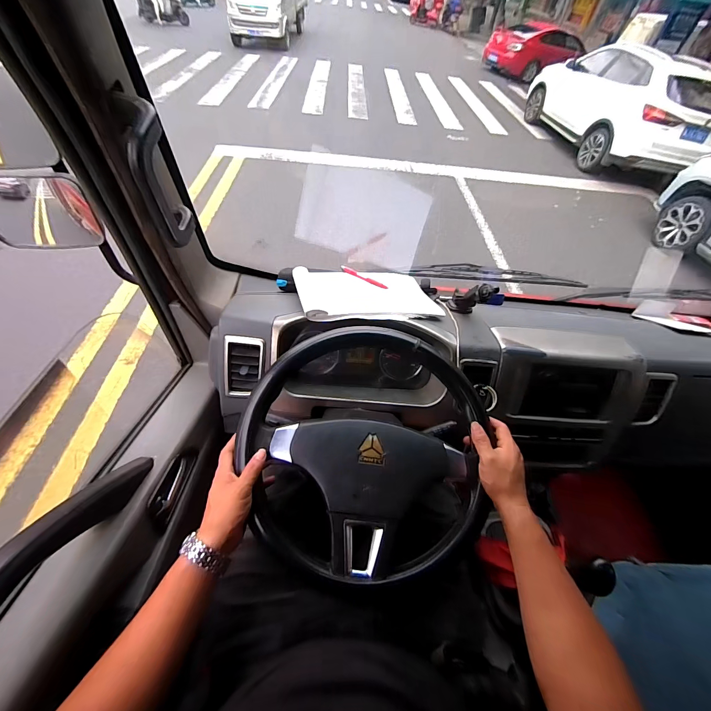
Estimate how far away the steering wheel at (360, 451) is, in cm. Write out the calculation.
Edge pixels: (360, 327), (360, 586)
True size across the view ≈ 43.7 cm
Apparent size = 586 - 327 = 259 px
Focal length ≈ 330 px
Depth = focal length * true size / apparent size = 330 * 43.7 / 259 = 55.7 cm
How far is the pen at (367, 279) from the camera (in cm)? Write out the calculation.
Edge pixels: (341, 267), (387, 289)
True size across the view ≈ 12.5 cm
Apparent size = sqrt((387 - 341)^2 + (289 - 267)^2) = 51 px
Depth = focal length * true size / apparent size = 330 * 12.5 / 51 = 80.9 cm
